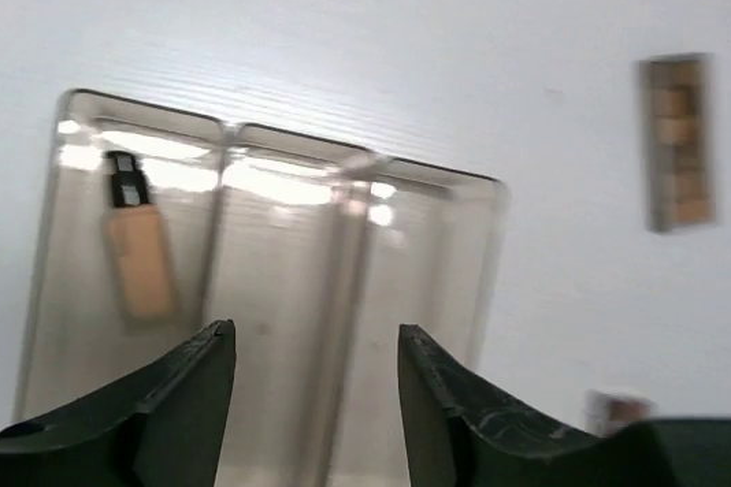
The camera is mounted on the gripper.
> If y increases upward from the bottom of the image, is the y of the beige foundation bottle at pixel [134, 227] minus the y of the brown palette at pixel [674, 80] negative or positive?
negative
> To keep a napkin apart from the brown palette, which side of the photo, right or left, should it be placed on?
left
> Measuring the gap starting at the beige foundation bottle at pixel [134, 227] and ending at the gripper, which direction would the ruler point, from the camera's view, right or left?
right
> Rejecting the object shown higher in the frame, which of the brown palette or the beige foundation bottle at pixel [134, 227] would be chosen?
the beige foundation bottle
> Facing the same way as the lens, would the brown palette be off to your right or left?
right
